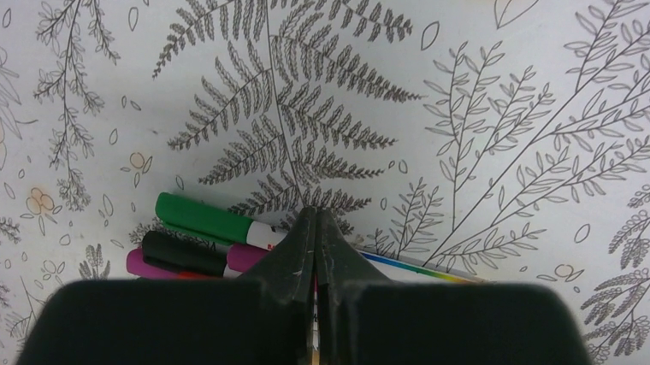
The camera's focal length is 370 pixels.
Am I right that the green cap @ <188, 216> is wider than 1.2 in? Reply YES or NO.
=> NO
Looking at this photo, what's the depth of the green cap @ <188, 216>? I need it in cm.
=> The depth is 15.5 cm.
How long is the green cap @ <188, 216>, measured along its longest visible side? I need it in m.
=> 0.041 m end to end.
